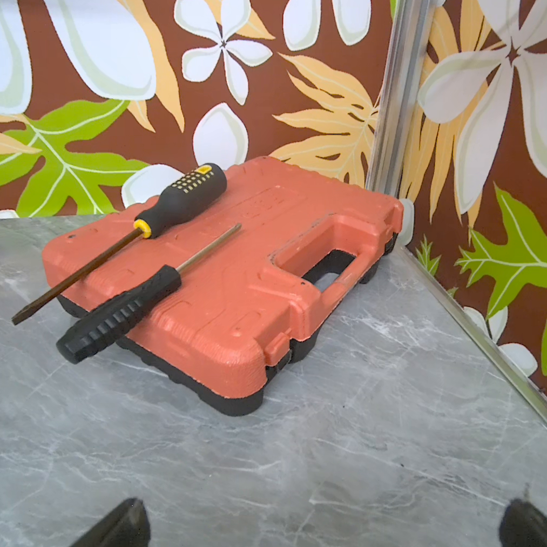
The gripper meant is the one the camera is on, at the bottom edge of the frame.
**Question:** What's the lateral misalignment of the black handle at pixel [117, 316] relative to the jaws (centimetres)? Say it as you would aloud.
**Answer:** Eleven centimetres left

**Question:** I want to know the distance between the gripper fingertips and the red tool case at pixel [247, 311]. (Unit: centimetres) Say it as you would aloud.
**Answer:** Fourteen centimetres

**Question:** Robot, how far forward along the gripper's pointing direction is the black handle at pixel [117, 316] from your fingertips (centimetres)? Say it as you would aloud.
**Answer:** Eleven centimetres

